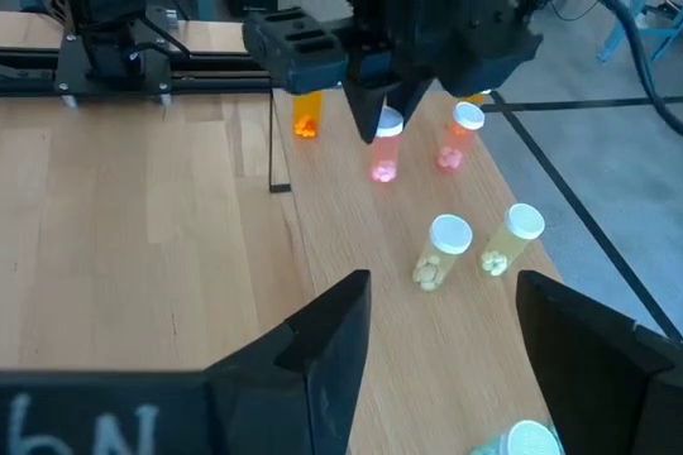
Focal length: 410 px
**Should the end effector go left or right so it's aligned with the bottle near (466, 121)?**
Right.

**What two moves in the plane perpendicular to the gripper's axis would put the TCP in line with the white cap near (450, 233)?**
2.1 cm to the right, then 4.0 cm down.

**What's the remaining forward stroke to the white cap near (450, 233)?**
14.2 cm.

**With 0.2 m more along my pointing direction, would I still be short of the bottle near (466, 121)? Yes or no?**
Yes.

